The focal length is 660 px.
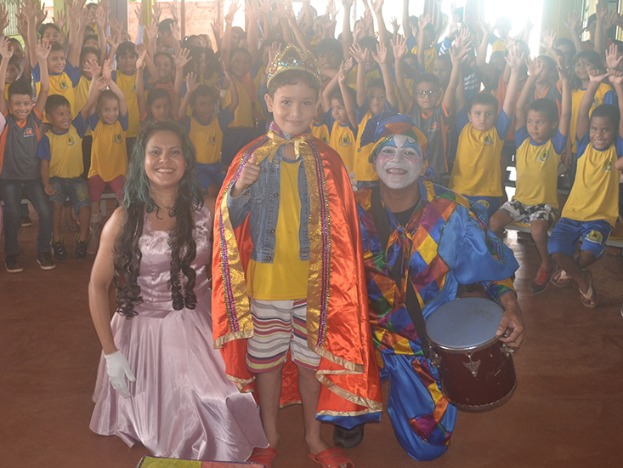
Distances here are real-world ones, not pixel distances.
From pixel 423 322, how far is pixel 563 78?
3602 millimetres

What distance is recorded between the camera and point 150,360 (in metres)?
2.88

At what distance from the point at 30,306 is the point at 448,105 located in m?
3.86

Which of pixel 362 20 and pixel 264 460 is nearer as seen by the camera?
pixel 264 460

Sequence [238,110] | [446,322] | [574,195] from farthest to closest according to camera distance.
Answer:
1. [238,110]
2. [574,195]
3. [446,322]

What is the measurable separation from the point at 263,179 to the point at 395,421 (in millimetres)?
1236

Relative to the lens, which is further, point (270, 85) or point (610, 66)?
point (610, 66)

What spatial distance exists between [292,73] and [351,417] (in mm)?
1518

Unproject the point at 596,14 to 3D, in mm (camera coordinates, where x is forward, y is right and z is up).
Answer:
(7446, 3240, 2490)

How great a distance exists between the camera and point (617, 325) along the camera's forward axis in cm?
449

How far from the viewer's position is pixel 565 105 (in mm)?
5430

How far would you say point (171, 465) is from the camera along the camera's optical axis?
2.40m

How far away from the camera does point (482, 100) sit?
554 cm

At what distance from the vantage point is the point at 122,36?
7.48m

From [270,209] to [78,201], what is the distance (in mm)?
3716

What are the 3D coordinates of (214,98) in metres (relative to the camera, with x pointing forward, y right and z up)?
(6.35, -0.94, 1.31)

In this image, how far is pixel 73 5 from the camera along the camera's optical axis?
6693 mm

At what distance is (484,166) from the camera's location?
18.1 feet

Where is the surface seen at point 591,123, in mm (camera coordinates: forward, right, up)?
(5106, 2188, 859)

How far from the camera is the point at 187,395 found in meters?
2.83

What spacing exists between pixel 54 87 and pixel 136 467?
482cm

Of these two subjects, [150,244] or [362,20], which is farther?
[362,20]

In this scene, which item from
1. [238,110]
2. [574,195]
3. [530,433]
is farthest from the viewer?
[238,110]
